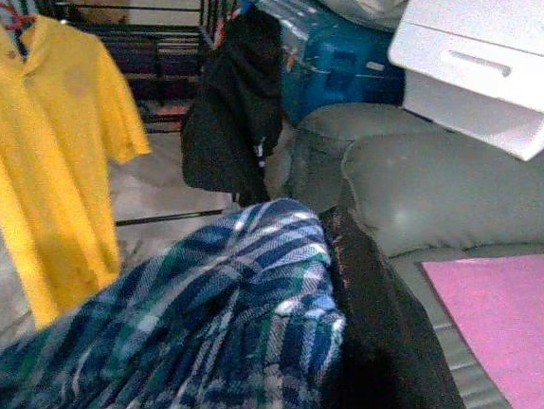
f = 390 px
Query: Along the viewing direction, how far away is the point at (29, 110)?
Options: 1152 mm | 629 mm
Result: 629 mm
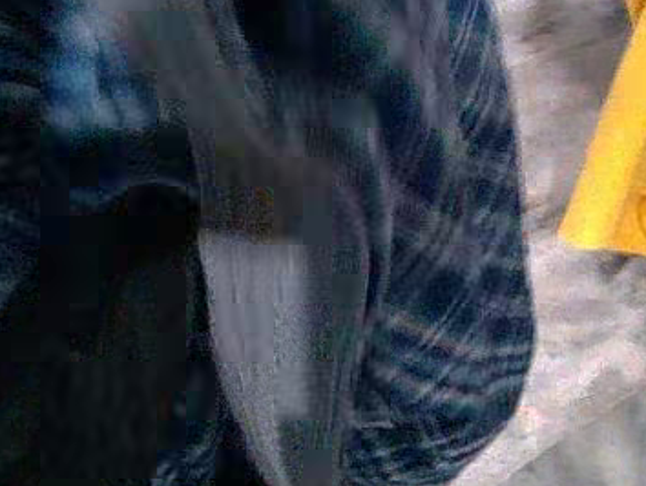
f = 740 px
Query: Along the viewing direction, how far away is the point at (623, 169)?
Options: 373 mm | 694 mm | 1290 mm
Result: 694 mm
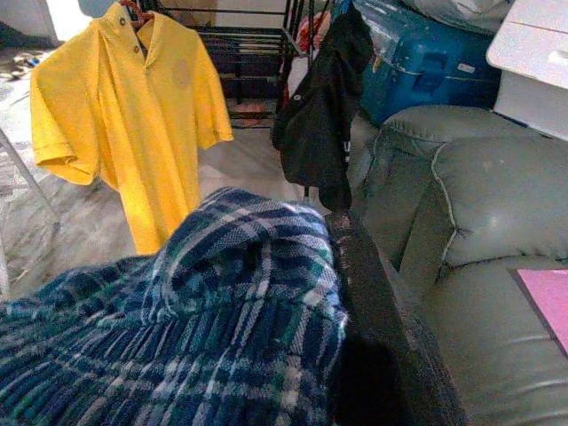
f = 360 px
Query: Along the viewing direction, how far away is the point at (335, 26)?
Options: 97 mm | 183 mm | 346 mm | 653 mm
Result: 653 mm
